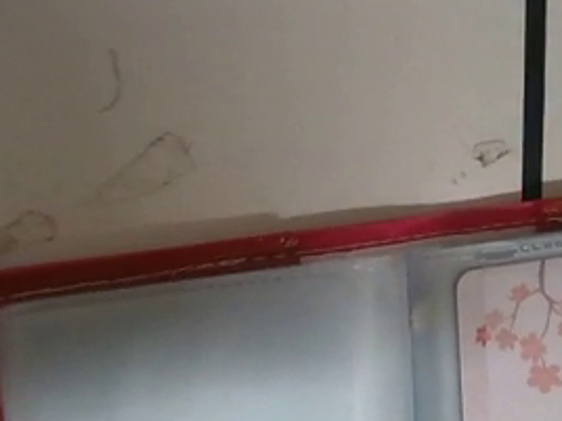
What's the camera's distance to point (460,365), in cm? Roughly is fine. Approximately 14 cm.
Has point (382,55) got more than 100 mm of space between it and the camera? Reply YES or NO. YES
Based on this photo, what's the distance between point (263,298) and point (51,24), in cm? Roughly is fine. Best guess: 5 cm.
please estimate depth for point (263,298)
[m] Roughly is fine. Estimated at 0.13 m.
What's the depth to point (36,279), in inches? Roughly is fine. Maybe 5 in.
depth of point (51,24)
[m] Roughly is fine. It's 0.13 m away.
